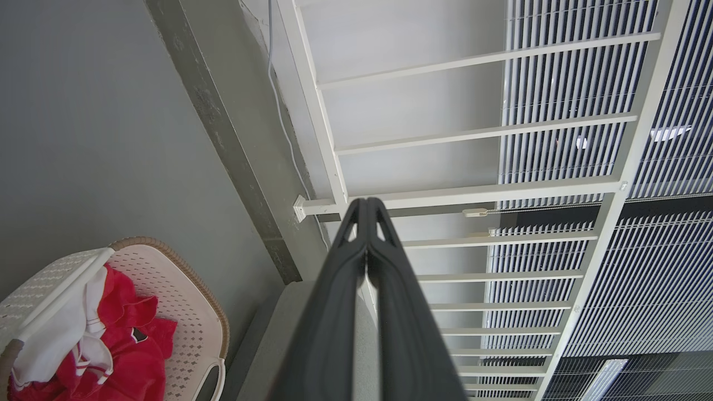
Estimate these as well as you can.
[INFO] the surface at (x=479, y=355) → the surface at (x=296, y=60) length: 1464 mm
[INFO] the surface at (x=228, y=161) camera distance: 700 mm
[INFO] the surface at (x=371, y=120) vs the surface at (x=296, y=60) closest: the surface at (x=296, y=60)
